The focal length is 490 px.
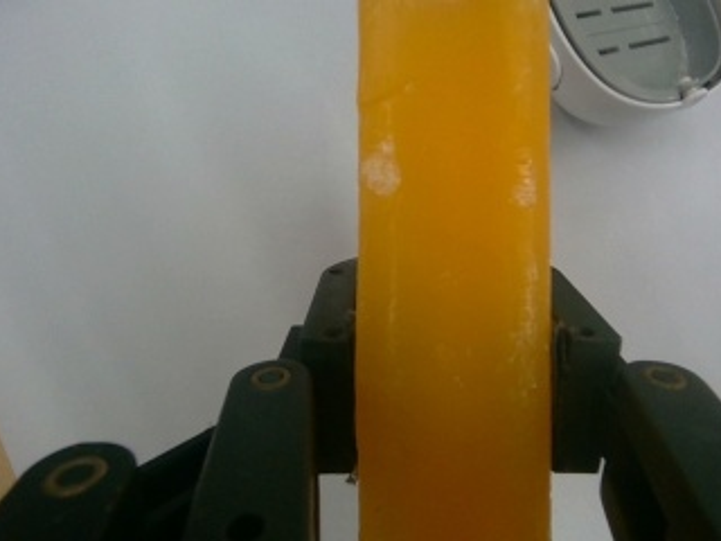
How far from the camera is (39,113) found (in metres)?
0.217

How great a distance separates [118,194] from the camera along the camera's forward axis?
0.213m

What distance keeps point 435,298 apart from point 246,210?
0.510 ft

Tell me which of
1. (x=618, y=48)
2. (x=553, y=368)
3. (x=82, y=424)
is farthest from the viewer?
(x=82, y=424)

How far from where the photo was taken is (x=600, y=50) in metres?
0.177

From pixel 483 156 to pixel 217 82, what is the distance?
0.592ft

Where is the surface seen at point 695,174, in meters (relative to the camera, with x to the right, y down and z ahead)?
(0.154, -0.044, 0.214)

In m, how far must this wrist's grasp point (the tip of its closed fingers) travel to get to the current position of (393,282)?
0.041

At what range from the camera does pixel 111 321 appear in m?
0.208

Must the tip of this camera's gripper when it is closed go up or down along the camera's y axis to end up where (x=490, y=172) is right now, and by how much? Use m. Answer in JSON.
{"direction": "up", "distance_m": 0.021}

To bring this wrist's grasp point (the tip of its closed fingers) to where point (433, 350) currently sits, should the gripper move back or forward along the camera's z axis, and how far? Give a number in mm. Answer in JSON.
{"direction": "back", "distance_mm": 40}

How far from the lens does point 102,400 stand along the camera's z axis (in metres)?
0.205

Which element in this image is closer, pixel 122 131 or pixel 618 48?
pixel 618 48

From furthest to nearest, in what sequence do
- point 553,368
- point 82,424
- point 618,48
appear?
1. point 82,424
2. point 618,48
3. point 553,368

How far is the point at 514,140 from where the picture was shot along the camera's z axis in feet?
0.231

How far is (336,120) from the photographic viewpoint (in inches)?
8.52

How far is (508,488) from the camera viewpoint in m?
0.071

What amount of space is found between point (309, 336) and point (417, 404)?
0.066 ft

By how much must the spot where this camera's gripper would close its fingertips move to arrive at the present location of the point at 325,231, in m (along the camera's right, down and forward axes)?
(-0.032, -0.023, 0.100)

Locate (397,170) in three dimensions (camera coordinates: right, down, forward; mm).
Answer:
(6, -15, 72)

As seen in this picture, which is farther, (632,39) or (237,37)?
(237,37)

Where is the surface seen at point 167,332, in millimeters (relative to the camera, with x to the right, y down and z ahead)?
(-79, 26, 208)

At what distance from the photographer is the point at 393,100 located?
0.237ft

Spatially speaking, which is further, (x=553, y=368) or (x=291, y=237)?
(x=291, y=237)

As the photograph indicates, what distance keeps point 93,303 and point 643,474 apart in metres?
0.208

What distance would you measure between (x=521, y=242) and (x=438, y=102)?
2.4 centimetres

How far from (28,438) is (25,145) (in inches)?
4.74
